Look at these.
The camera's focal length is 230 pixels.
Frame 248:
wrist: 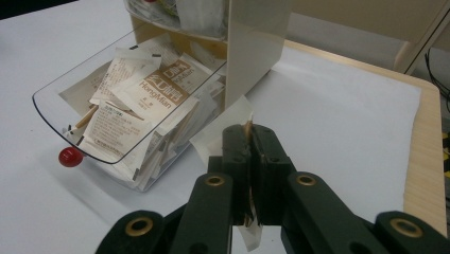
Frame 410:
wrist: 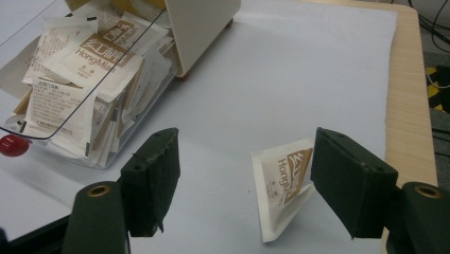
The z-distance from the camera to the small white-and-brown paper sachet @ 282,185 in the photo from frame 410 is 157 mm.
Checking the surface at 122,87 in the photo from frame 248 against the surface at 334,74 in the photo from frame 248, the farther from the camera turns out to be the surface at 334,74 in the photo from frame 248.
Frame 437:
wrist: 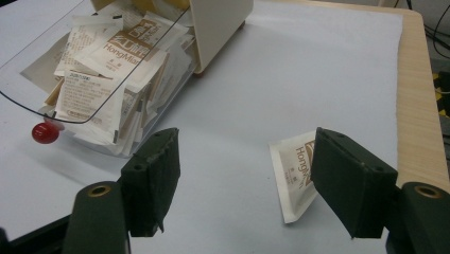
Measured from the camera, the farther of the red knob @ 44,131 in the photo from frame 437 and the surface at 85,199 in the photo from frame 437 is the red knob @ 44,131 in the photo from frame 437.
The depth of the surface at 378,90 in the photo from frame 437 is 233 mm.
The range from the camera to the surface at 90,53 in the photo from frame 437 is 196 mm.
